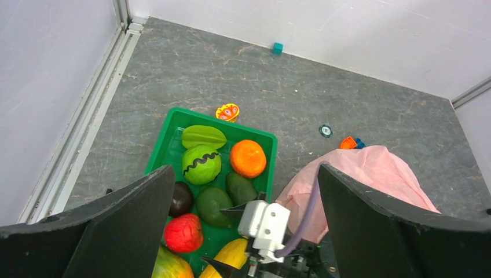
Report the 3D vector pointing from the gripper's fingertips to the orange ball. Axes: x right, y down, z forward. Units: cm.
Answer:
(-0.1, 1.7, 38.2)
